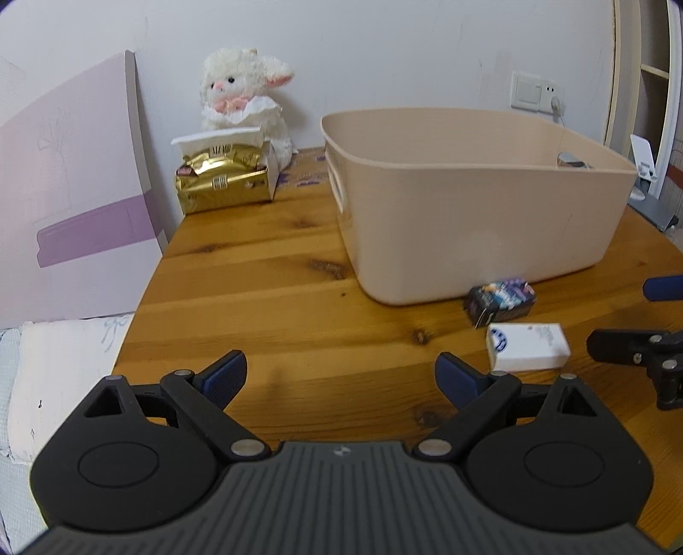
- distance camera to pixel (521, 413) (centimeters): 8
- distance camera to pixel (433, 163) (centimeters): 36
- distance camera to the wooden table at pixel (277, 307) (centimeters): 26
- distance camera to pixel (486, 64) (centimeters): 52
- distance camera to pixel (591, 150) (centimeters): 26
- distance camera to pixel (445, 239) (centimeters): 19
